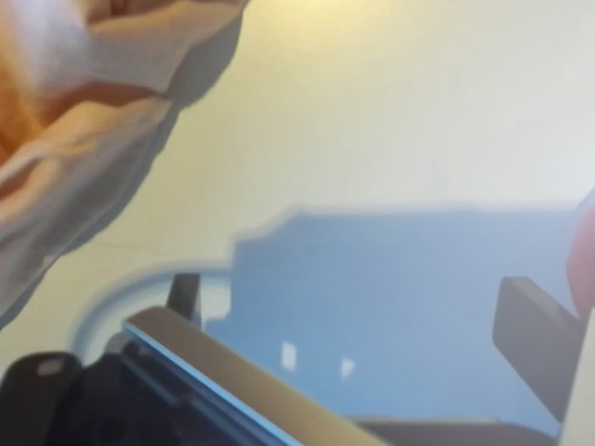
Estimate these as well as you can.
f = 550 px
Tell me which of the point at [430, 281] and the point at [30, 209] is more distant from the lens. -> point at [430, 281]
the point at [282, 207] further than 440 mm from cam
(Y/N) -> N
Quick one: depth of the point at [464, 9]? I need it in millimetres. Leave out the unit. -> 174
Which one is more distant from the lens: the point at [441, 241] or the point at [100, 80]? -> point at [441, 241]
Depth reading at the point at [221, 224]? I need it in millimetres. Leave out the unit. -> 203
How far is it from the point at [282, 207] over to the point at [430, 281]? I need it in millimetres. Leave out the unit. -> 57
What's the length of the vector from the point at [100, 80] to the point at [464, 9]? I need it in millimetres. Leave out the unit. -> 112
